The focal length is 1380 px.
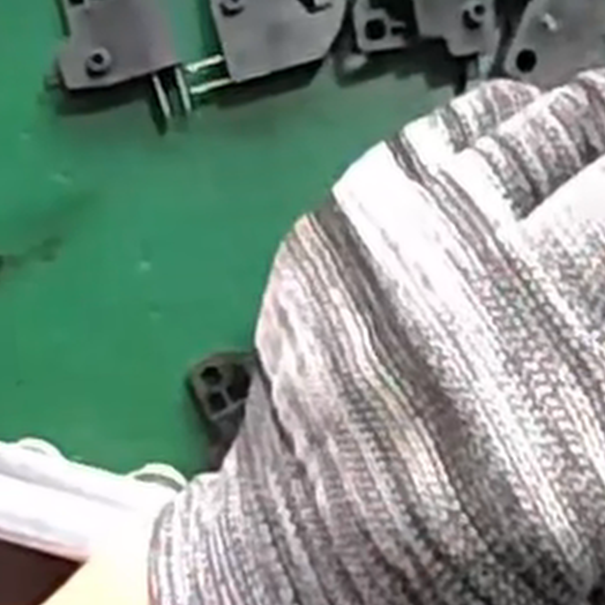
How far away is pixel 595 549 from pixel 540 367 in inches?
0.94

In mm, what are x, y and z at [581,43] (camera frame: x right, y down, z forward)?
(56, -52, 277)

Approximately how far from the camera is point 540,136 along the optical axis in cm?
20.1

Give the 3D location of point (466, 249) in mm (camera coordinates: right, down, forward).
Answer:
(23, -8, 196)

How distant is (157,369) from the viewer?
11.23 inches

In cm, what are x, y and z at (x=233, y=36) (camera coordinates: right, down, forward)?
(-1.4, -5.4, 27.7)

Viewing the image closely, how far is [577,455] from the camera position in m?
0.179

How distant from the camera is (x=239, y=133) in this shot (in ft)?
0.937

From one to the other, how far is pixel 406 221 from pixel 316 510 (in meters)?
0.044

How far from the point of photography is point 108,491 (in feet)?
0.908

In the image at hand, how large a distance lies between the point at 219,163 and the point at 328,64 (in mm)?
31

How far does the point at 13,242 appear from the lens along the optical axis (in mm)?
285

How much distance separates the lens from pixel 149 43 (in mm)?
281

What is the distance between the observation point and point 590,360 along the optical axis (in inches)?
7.27

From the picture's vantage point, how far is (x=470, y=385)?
185 millimetres
